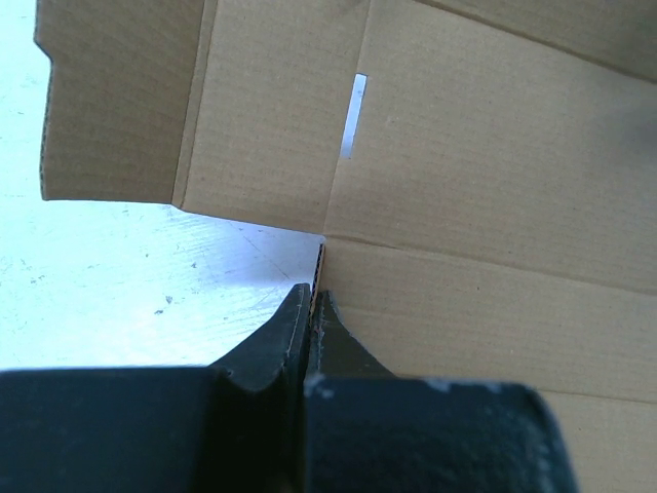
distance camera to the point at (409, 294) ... 17 centimeters.
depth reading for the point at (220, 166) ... 16 centimeters.
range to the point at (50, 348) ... 18 centimeters.
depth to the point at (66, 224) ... 20 centimeters.
